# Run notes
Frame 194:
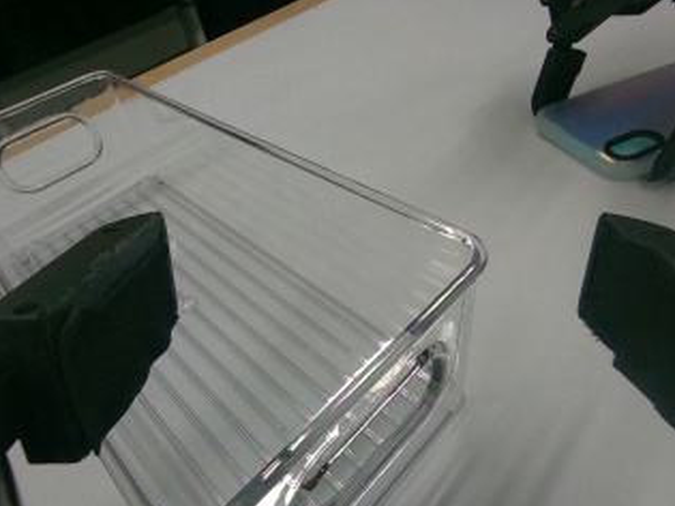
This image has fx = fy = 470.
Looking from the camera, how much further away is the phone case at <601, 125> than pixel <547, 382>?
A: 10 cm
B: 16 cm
A
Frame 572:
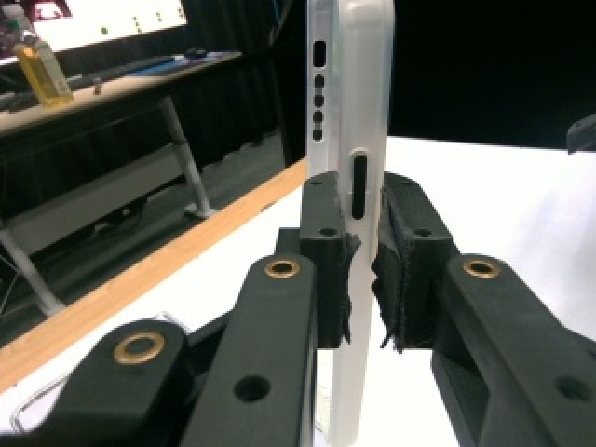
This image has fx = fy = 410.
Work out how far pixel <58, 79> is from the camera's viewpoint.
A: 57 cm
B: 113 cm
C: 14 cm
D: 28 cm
B
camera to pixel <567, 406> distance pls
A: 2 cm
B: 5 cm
B
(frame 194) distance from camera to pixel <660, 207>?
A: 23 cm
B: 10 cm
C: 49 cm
A
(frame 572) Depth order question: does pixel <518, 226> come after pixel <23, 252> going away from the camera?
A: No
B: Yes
A
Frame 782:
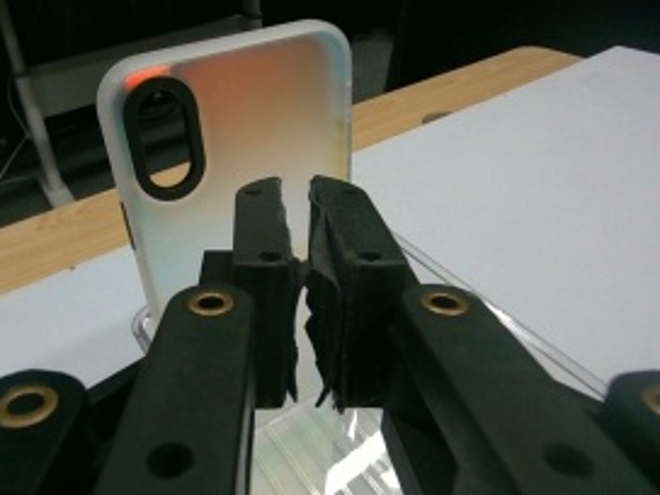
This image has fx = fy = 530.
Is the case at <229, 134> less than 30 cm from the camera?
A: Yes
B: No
A
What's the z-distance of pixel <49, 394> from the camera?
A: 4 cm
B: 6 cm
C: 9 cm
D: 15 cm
B
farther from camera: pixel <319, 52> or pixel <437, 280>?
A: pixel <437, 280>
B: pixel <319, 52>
A
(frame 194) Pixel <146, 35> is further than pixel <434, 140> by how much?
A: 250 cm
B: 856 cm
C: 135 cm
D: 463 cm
C
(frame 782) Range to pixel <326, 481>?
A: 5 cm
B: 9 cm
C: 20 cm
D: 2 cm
C
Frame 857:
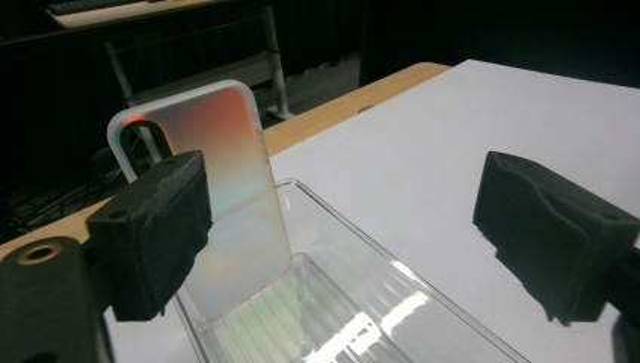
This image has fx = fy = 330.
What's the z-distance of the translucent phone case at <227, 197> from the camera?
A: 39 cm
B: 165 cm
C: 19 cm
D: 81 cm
C
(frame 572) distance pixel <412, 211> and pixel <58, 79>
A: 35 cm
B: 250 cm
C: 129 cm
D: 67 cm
C
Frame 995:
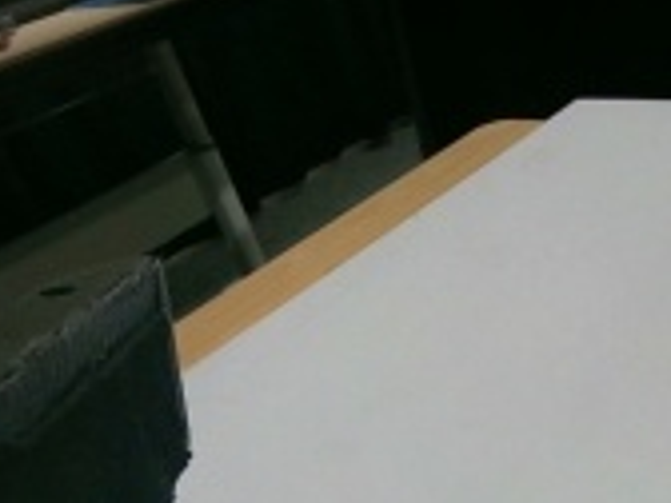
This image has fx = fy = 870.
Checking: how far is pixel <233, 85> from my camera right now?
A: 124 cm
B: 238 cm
B
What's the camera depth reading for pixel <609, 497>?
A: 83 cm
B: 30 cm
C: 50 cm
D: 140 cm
B
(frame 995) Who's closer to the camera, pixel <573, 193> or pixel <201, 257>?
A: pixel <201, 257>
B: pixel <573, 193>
B
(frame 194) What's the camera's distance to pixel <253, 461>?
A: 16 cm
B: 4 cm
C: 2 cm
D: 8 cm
A
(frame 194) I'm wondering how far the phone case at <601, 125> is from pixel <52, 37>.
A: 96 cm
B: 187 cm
B
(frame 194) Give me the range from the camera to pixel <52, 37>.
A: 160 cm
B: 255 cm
A
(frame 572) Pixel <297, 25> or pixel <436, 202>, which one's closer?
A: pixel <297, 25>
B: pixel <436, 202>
B
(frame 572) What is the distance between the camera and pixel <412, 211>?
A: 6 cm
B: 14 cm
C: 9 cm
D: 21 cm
C
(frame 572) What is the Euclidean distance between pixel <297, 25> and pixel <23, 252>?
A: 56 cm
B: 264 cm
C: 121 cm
C
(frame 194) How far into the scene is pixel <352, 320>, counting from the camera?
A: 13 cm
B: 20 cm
B
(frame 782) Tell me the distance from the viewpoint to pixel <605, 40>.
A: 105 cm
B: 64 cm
A
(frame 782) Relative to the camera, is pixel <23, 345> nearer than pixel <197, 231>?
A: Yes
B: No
B
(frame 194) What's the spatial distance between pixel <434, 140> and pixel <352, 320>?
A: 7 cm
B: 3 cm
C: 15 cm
C
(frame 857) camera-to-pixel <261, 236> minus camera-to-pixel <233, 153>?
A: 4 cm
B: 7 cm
A
